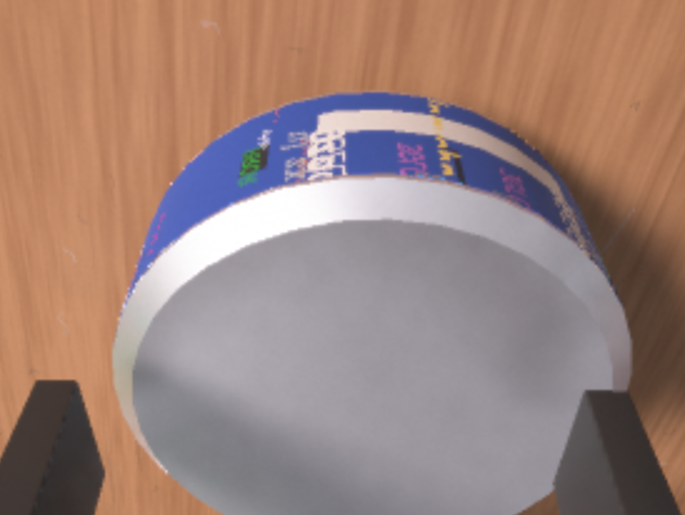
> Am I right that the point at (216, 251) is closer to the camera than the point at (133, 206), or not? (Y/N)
Y
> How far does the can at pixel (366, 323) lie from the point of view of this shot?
116 mm
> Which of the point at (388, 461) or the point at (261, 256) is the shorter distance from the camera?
the point at (261, 256)
